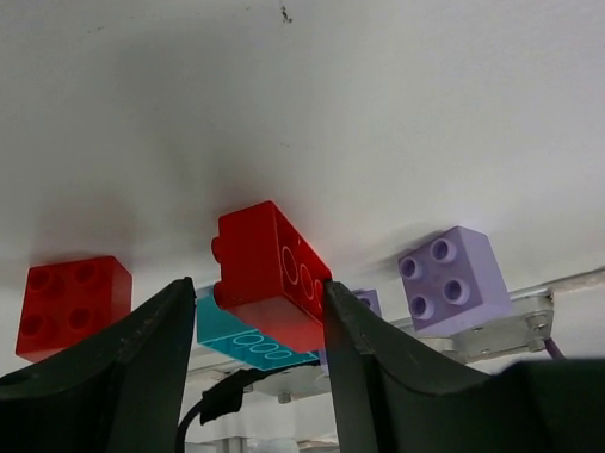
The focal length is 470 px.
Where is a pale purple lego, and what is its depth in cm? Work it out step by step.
Pixel: (455, 286)
Edge pixels: (435, 237), (467, 328)
Apparent span = √((467 - 435)² + (328 - 237)²) = 96 px
Actual span ≈ 3.7 cm
Distance = focal length · actual span / apparent span = 470 · 3.7 / 96 = 18.1 cm
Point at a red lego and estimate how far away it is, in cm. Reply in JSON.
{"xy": [73, 298], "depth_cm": 15.5}
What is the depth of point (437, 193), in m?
0.152
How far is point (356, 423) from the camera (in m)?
0.087
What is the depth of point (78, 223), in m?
0.144
